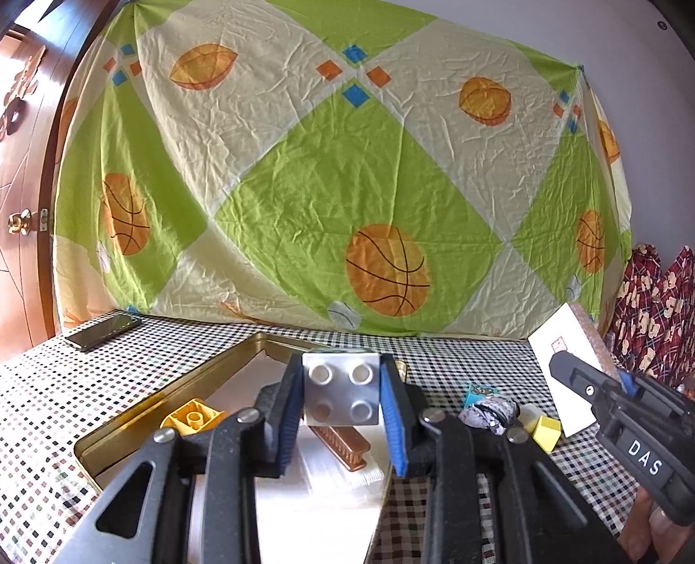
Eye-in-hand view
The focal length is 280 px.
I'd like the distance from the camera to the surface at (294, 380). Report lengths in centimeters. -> 10.0 cm
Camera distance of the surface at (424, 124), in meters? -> 0.439 m
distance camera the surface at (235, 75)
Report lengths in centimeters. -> 38.3 cm
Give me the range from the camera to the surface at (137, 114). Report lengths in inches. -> 14.7 in
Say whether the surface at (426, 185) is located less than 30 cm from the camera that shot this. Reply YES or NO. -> NO
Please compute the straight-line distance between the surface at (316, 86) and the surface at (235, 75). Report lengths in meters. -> 0.156 m
